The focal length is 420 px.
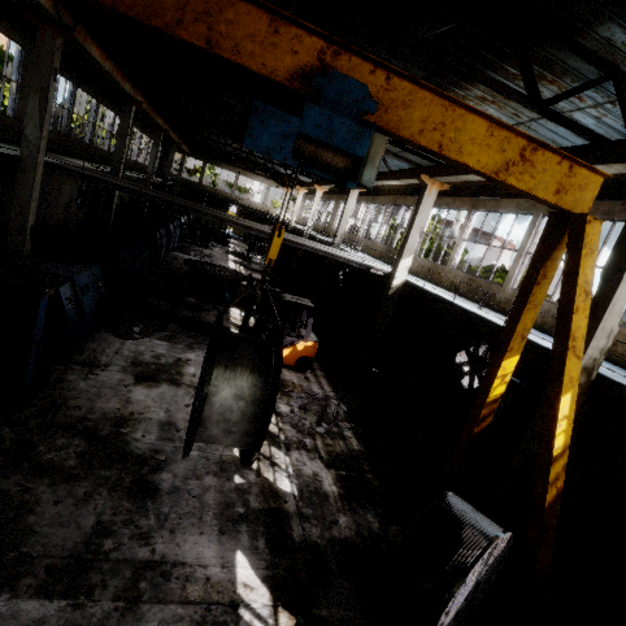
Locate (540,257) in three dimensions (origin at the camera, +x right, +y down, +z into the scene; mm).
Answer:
(3878, -932, 6903)

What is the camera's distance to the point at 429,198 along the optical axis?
15.2 m

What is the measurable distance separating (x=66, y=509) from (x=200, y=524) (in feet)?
6.24

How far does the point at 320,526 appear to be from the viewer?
23.8 feet

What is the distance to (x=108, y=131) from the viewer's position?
30.0 m

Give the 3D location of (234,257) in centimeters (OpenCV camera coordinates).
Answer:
(-668, -471, 3644)

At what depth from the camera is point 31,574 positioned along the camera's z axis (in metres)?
5.04

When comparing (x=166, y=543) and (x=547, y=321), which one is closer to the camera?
(x=166, y=543)

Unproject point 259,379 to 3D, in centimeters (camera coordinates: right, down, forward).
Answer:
(-70, 88, 547)

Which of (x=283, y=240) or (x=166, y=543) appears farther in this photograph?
(x=283, y=240)

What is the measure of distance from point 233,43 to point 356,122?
65.3 inches

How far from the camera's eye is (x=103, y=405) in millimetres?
8925

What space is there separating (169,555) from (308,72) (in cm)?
668

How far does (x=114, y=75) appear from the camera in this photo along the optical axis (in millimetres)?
17679

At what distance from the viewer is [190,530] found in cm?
636

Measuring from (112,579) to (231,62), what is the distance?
6459 mm

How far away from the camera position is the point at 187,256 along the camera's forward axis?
29.7 m

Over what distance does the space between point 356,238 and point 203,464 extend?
2533 centimetres

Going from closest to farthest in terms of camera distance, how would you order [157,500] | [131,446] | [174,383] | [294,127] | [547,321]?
[294,127]
[157,500]
[131,446]
[174,383]
[547,321]

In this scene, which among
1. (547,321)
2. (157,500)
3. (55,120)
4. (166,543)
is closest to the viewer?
(166,543)

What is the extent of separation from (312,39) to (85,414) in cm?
771

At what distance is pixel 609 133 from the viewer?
10597mm

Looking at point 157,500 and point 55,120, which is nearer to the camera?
point 157,500
